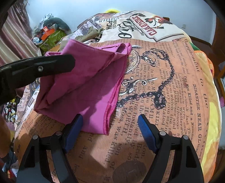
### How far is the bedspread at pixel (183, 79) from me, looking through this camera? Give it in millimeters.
Depth: 157 mm.

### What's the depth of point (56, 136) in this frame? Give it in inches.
About 2.5 in from the camera.

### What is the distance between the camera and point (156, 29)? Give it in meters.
Depth: 0.276 m.

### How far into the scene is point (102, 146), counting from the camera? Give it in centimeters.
Point (102, 146) sits about 9.4 cm away.

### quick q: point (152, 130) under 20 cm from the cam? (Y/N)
Y

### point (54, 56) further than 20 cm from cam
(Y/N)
N

